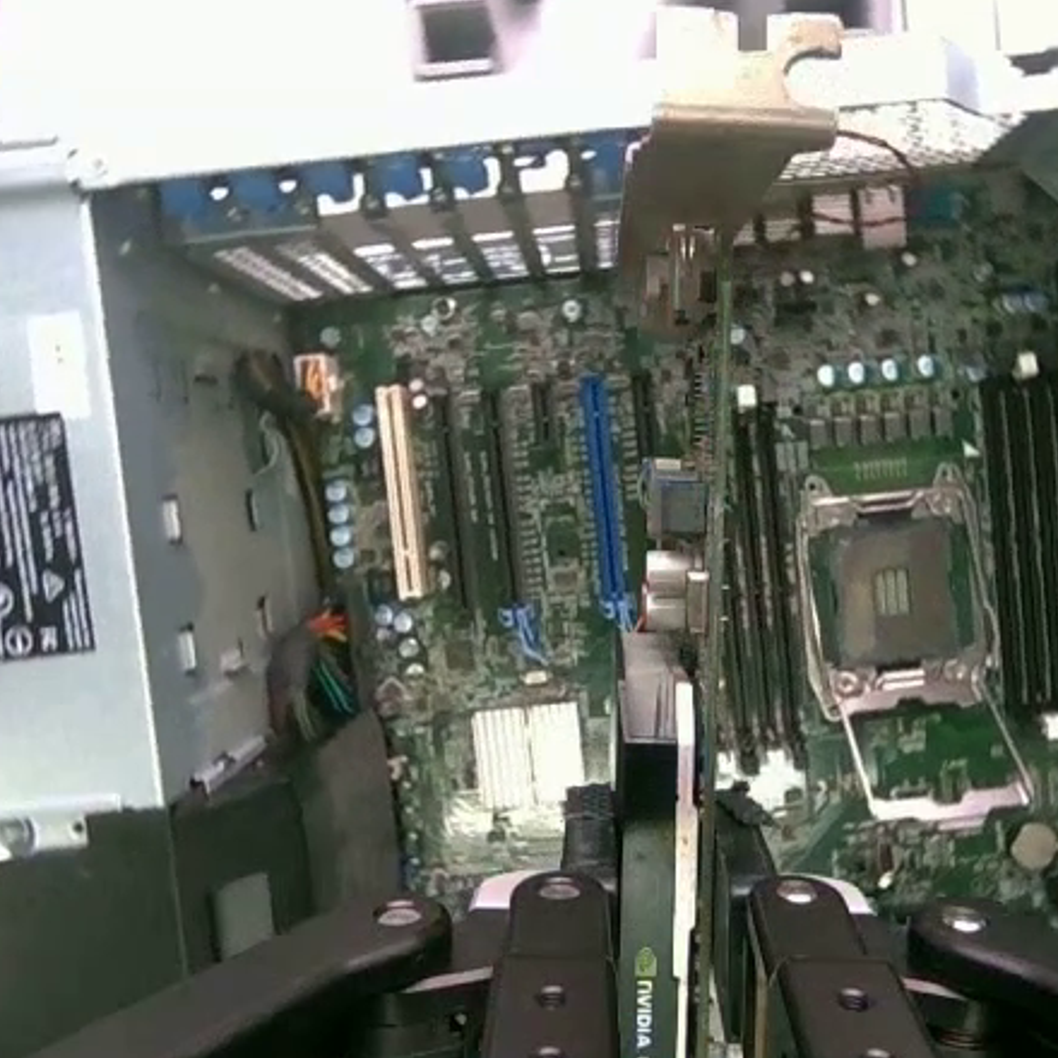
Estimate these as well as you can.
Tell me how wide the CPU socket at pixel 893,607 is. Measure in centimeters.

7.6

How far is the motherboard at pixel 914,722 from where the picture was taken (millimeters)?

398

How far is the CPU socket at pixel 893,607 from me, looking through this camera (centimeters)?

39.5

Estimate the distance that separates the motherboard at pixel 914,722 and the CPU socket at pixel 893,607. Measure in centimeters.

5.0

